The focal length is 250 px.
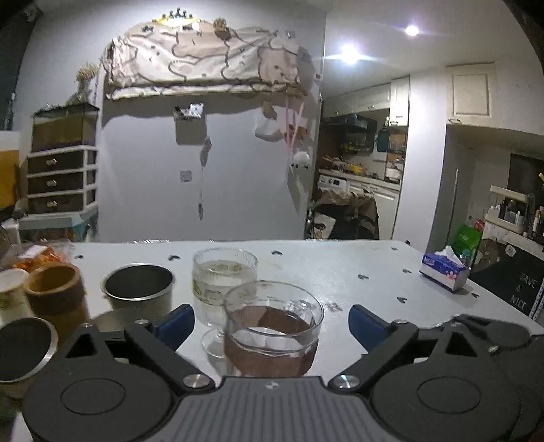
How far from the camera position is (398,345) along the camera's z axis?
0.077m

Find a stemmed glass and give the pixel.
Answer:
(224,282)

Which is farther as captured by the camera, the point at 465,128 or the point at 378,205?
the point at 378,205

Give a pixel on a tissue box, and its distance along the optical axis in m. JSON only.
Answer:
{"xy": [445, 269], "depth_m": 0.513}

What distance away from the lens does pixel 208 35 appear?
89.7 cm

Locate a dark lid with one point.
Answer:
(20, 347)

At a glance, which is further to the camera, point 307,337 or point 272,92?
point 272,92

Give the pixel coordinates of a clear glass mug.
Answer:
[272,333]

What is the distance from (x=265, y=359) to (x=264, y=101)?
4.116ft

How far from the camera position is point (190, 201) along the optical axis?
47.60 inches

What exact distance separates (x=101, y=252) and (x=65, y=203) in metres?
0.582

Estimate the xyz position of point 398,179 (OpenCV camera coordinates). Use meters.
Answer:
(1.135, -0.606, 2.020)

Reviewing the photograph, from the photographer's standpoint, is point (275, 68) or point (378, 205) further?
point (378, 205)

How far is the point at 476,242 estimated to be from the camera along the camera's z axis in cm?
147.6

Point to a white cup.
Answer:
(10, 292)

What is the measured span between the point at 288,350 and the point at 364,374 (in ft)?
0.336

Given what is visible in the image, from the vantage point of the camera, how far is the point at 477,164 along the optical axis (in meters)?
1.528

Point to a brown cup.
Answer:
(54, 296)

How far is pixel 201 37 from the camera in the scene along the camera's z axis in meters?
0.892

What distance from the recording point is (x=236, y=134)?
3.782 feet

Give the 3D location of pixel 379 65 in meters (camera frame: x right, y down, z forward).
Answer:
(0.928, -1.561, 1.615)

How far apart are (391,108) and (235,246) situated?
2.183 metres

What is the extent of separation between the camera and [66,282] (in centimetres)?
20.6
